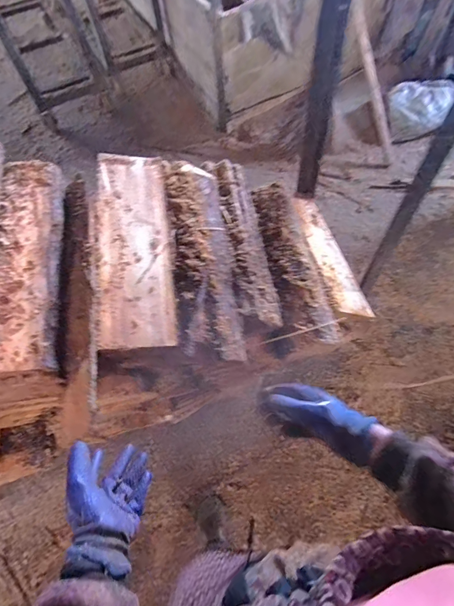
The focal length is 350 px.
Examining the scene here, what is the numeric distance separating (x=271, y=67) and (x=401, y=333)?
5.029ft

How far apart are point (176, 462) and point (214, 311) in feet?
2.597

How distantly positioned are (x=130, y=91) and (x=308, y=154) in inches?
69.57

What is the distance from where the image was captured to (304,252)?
93.3cm

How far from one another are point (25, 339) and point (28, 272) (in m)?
0.138

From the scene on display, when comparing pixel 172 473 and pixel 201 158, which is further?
pixel 201 158

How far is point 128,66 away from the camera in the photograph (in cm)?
240.7

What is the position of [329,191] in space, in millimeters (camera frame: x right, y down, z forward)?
(542, -587, 1837)

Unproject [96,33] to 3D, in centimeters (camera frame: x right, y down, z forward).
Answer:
(-76.7, -158.3, 205.3)

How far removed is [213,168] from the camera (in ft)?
3.189

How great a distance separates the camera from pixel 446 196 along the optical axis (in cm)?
182.6

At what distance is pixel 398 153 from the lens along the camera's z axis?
192.9 cm

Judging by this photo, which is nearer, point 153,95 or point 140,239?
point 140,239

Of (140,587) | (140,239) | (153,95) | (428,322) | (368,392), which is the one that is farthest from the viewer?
(153,95)

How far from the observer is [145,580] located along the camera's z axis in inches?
42.67

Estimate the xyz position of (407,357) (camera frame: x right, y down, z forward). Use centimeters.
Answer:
(73.2, 22.2, 141.4)

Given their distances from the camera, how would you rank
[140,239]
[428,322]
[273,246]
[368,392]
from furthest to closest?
[428,322]
[368,392]
[273,246]
[140,239]

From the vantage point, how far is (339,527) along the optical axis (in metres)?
1.153

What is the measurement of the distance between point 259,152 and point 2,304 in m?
1.820

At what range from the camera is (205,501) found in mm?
1169

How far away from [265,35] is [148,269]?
168.2cm

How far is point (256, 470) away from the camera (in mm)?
1228
